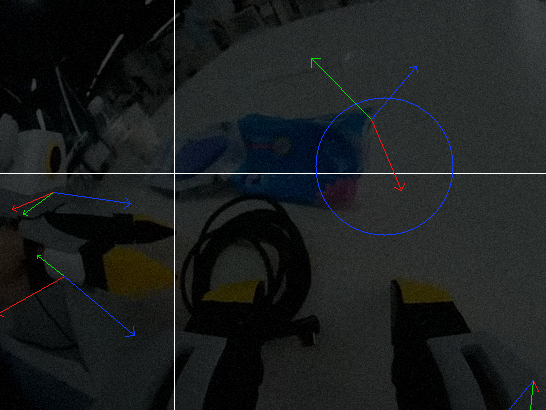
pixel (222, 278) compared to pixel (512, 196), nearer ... pixel (512, 196)
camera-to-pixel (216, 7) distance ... 3.501 meters
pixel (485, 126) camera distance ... 0.132 meters
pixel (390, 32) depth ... 0.320 meters
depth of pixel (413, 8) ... 0.380 meters
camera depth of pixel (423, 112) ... 0.175 meters
